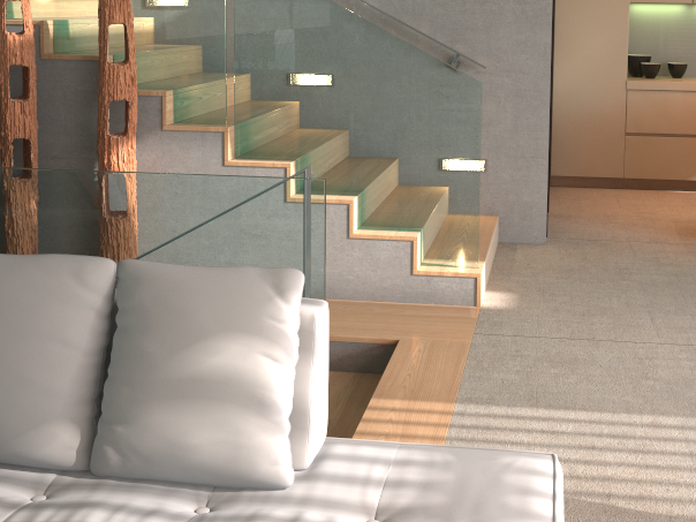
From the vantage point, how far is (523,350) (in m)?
4.49

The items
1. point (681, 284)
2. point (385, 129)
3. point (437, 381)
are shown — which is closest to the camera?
point (437, 381)

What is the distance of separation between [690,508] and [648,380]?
1051 mm

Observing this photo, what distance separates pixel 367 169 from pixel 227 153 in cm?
71

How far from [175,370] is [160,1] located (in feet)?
10.5

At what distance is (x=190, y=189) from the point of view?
3.10 metres

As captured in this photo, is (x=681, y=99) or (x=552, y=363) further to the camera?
(x=681, y=99)

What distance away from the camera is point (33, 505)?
2.41m

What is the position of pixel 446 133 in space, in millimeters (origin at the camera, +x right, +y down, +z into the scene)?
(488, -632, 5027)

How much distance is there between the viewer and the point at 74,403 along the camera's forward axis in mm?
2528

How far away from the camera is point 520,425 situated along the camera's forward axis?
373 centimetres

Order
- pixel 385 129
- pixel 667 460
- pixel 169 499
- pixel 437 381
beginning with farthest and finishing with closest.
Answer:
1. pixel 385 129
2. pixel 437 381
3. pixel 667 460
4. pixel 169 499

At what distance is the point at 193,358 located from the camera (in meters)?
2.42

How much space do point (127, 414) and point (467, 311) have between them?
9.18ft

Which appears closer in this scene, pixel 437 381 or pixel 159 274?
pixel 159 274

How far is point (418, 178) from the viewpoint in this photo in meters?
5.11

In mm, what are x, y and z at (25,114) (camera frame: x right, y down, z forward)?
(-1596, -733, 5167)

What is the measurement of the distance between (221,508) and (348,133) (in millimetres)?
2988

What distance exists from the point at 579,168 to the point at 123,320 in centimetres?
628

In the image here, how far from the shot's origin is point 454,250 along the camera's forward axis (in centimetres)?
516

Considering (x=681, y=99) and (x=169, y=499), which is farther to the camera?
(x=681, y=99)

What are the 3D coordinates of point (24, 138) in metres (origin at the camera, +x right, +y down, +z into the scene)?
(-1.61, -0.62, 5.21)

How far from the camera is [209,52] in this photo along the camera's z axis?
5.17m
